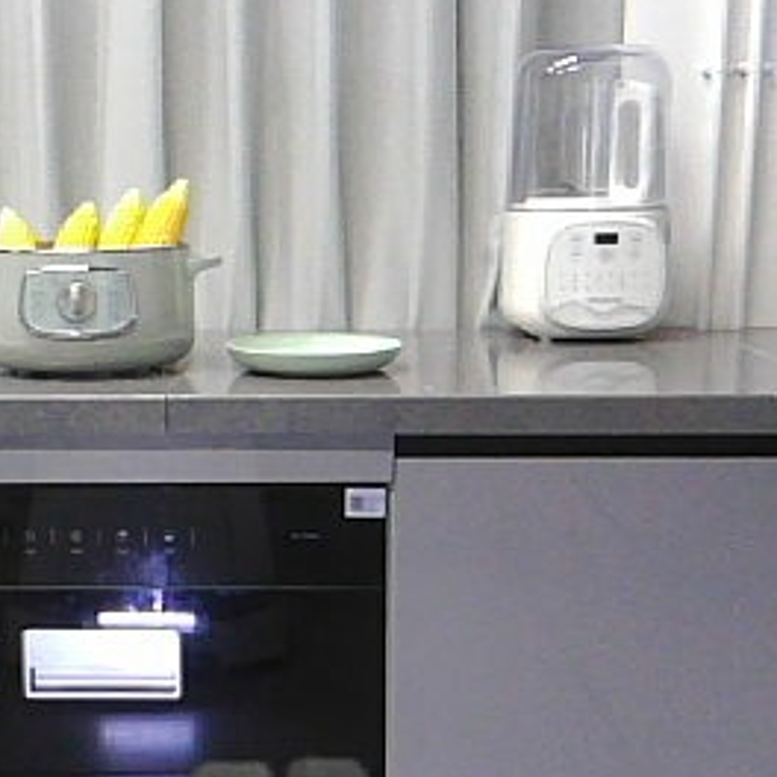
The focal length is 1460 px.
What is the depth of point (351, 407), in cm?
145.1
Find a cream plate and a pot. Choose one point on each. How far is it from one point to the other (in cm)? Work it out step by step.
Cream plate: pixel (304, 357), depth ≈ 154.9 cm
Pot: pixel (51, 313), depth ≈ 152.0 cm
Gap across the image ≈ 26.8 cm
Depth gap = 154.9 − 152.0 = 2.9 cm
Distance = √(gap across the image² + depth gap²) = √(26.8² + 2.9²) = 27.0 cm
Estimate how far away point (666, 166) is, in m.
2.021
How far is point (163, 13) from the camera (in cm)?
197.5
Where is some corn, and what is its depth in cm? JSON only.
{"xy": [160, 228], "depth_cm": 163.2}
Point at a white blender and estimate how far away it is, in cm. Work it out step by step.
Location: (587, 213)
Edge pixels: (582, 48), (582, 336)
Size in the image = 336 − 48 = 288 px
Physical size ≈ 36.9 cm
Distance from the camera = focal length × physical size ÷ size in the image = 1460 × 36.9 ÷ 288 = 187.1 cm
